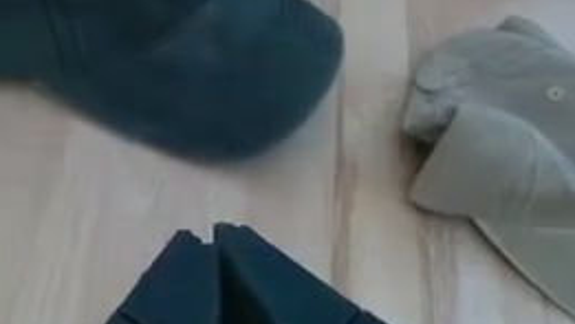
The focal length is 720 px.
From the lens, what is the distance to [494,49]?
0.44m

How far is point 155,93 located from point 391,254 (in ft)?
0.47

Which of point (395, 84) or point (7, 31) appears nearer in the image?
point (7, 31)

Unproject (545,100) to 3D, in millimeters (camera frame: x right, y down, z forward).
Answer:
(141, -36, 436)

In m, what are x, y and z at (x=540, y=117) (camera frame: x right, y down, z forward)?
(0.138, -0.026, 0.435)

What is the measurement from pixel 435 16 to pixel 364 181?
15.8 cm

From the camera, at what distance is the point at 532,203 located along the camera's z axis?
0.39 m

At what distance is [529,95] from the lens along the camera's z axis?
0.44 m

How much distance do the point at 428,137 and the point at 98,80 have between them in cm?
18.3

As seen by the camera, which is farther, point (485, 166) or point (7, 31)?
point (485, 166)

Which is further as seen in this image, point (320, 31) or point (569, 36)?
point (569, 36)

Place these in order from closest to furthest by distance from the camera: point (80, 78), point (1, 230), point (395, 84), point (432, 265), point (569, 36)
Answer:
point (1, 230), point (80, 78), point (432, 265), point (395, 84), point (569, 36)

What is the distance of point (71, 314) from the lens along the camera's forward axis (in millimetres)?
288

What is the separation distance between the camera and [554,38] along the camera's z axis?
1.766 feet

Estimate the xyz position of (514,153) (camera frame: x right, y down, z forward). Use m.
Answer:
(0.107, -0.005, 0.377)

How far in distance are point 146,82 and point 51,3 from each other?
0.06m

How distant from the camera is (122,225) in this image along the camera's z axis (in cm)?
31.8

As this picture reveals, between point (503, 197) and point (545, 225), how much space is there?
32 mm

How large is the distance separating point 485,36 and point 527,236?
0.399ft

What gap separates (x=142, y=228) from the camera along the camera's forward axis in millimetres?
323

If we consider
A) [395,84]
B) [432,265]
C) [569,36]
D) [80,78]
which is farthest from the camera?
[569,36]

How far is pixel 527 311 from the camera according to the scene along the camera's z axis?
39.5cm

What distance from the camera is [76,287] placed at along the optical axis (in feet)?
0.97
